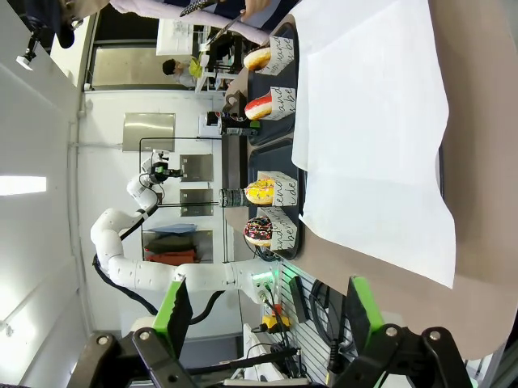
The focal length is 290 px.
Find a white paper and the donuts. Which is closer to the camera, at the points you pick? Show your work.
White paper: pixel (372, 122), depth ≈ 34.1 cm
Donuts: pixel (263, 192), depth ≈ 55.5 cm
Depths: 34.1 < 55.5
Closer: white paper
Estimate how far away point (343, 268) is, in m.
0.446
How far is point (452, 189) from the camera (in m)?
0.252
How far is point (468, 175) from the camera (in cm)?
23.2
